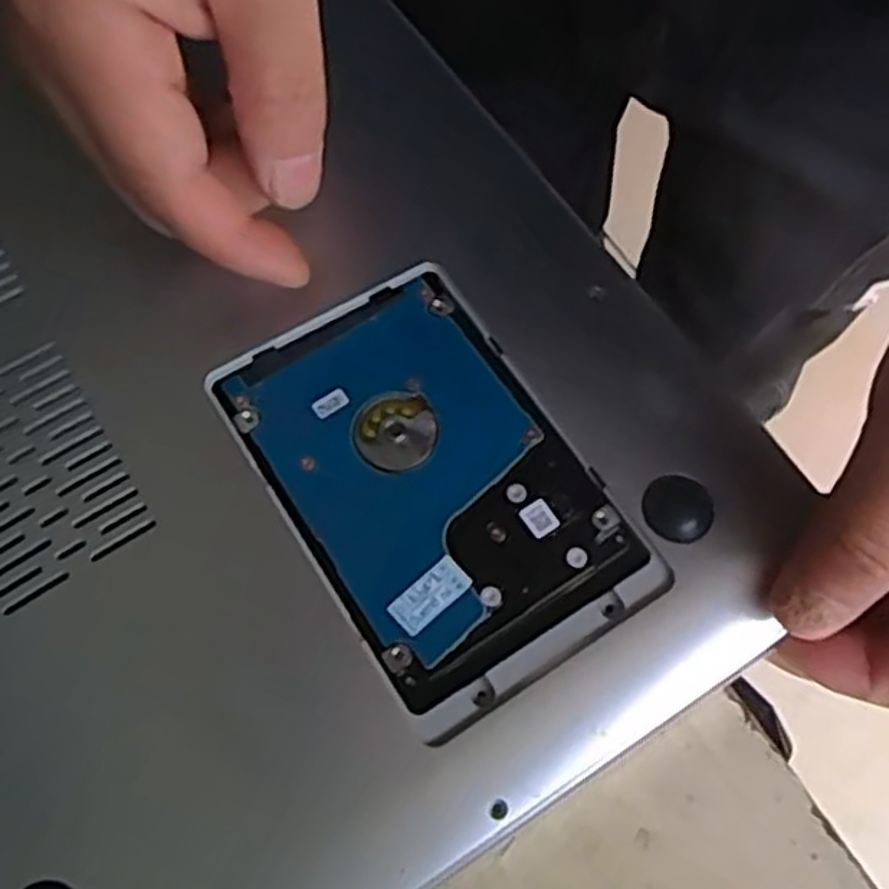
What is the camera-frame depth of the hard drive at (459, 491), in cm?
24.0
